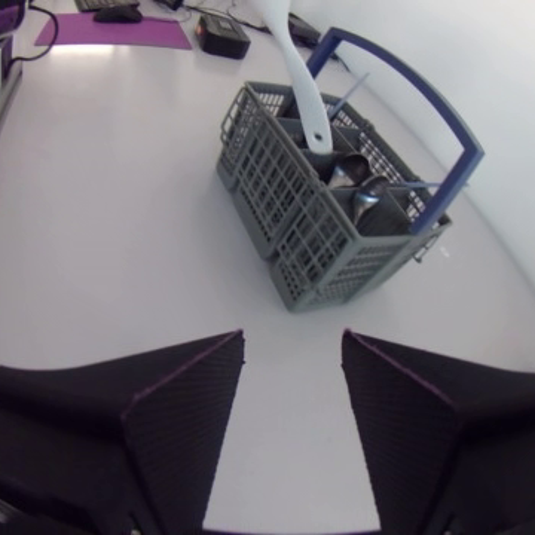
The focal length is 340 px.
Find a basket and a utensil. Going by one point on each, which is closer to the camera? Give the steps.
Basket: pixel (335, 257), depth ≈ 25.0 cm
Utensil: pixel (372, 190), depth ≈ 28.7 cm
Compare the depths: 25.0 < 28.7
Closer to the camera: basket
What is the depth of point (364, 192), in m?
0.287
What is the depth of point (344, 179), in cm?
31.0
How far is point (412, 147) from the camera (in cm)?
75.2
